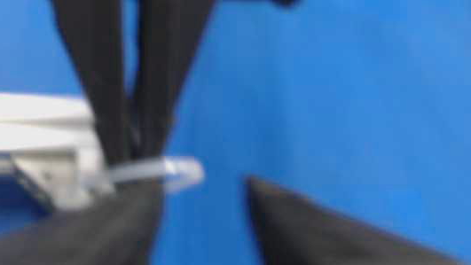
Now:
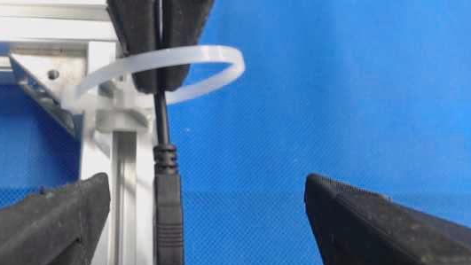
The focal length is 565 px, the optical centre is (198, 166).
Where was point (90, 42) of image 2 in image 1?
[78, 148]
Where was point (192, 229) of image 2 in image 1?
out of view
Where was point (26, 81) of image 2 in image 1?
[25, 182]
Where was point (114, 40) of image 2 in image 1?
[98, 147]
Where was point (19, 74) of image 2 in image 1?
[19, 176]
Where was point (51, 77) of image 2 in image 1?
[47, 178]
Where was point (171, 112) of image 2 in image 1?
hidden
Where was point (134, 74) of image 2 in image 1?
[116, 183]
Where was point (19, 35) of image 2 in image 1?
[19, 144]
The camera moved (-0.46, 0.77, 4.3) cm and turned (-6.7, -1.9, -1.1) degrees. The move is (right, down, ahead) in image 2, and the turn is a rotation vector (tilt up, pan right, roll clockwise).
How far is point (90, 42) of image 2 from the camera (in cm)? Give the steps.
In image 1: (78, 148)
Lens distortion: small
Without the rotation = (78, 148) rotated by (6.7, 1.9, 1.1) degrees = (97, 79)
Shift in y = 79 − 42 = 37 px
Pixels from centre = 79 − 166 = -87 px
Depth = (focal length × move down − pixels from centre × move ahead) / shift = (565 × 0.77 − (-87) × 4.3) / 37 = (435.05 − (-374.1)) / 37 = 809.15 / 37 = 21.9 cm
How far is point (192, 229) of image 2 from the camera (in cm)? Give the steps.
In image 1: out of view, so can't triangulate
Depth by eye ≈ 21.1 cm
